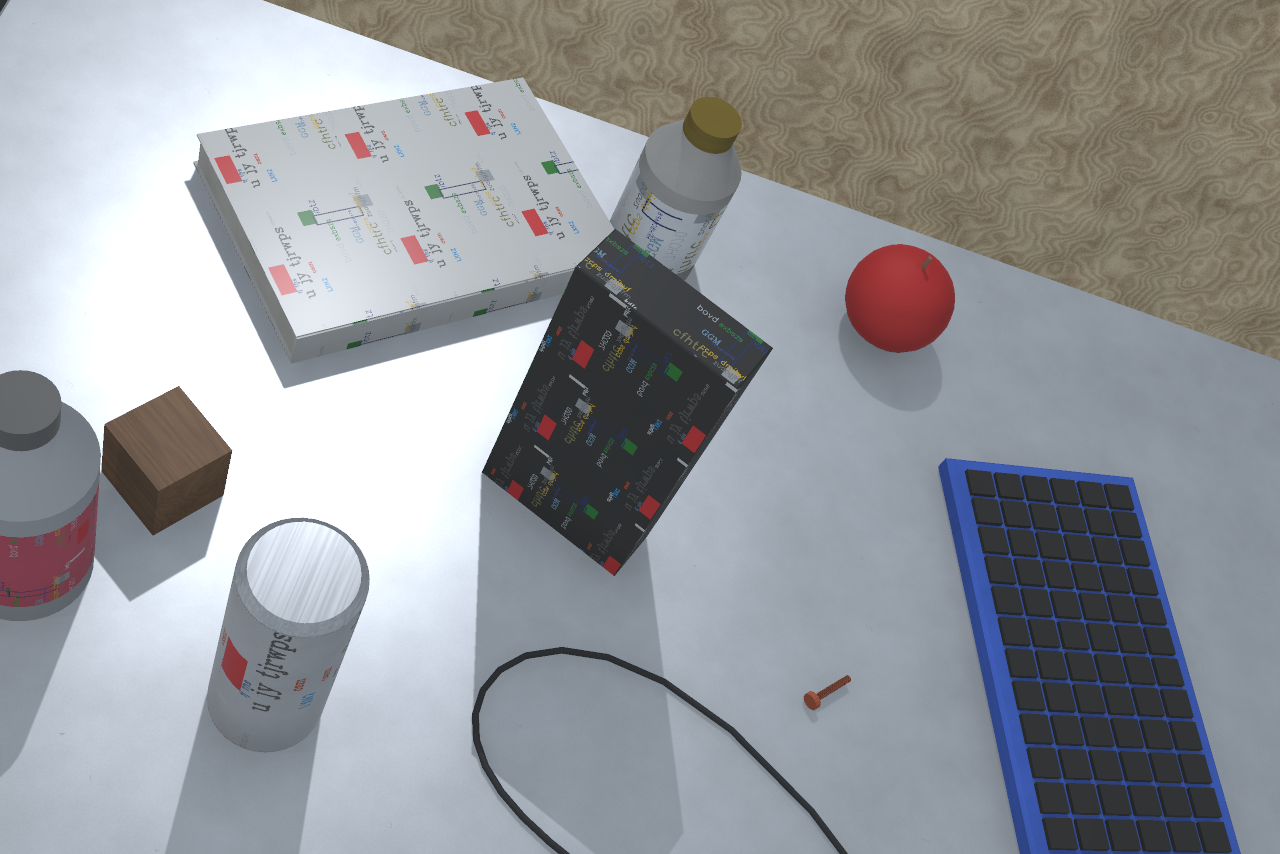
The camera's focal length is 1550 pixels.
The distance from the camera to the can at x=285, y=632 comes out to 60.5 cm.
The book at x=401, y=213 is at a depth of 87.3 cm.
The image puts the block at x=165, y=459 at a depth of 72.5 cm.
The estimated depth of the point at x=383, y=179 from the camera is 88.2 cm.
From where the picture was taken, the point at x=747, y=95 is about 133.8 cm away.
